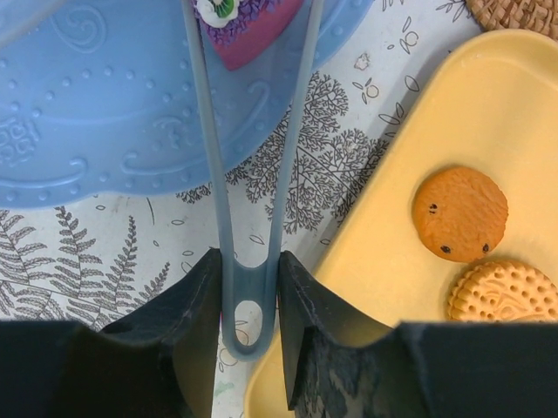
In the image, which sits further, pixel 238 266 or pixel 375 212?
pixel 375 212

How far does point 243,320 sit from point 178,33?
5.37 inches

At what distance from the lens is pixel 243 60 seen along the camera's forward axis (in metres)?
0.156

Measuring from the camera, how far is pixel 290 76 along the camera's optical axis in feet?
0.506

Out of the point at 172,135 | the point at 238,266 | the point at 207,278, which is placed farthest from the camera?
the point at 172,135

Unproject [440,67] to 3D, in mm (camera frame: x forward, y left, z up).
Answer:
(160, -66, 58)

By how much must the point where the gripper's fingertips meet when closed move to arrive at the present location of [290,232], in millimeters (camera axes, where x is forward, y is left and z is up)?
(30, -17, 9)

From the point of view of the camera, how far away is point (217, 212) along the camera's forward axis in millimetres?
151

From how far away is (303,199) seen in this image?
178 mm

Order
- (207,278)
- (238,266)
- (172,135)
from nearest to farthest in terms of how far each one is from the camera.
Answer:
(207,278) < (238,266) < (172,135)

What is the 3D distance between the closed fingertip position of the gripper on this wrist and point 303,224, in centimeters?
4.0

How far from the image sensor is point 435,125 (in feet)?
0.571

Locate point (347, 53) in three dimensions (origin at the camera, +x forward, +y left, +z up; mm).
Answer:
(172, -30, 70)

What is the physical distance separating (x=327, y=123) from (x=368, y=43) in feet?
0.128

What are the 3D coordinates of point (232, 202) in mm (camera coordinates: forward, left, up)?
(176, 22, 3)

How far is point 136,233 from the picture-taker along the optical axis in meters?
0.175

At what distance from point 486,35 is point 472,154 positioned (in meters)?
0.049

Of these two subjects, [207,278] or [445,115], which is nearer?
[207,278]

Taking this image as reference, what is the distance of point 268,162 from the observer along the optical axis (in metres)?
0.175

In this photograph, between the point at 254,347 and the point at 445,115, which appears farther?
the point at 445,115

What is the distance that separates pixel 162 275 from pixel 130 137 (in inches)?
2.62

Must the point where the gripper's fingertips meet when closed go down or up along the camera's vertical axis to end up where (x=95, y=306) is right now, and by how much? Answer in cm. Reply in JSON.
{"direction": "down", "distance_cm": 2.8}

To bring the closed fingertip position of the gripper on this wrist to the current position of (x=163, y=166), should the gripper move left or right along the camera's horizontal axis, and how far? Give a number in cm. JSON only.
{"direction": "left", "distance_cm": 3.7}

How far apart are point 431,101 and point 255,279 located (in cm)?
11.1

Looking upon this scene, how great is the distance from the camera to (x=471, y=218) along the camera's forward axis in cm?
17.3

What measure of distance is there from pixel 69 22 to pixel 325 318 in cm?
16.7

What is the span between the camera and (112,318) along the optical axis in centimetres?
17.9
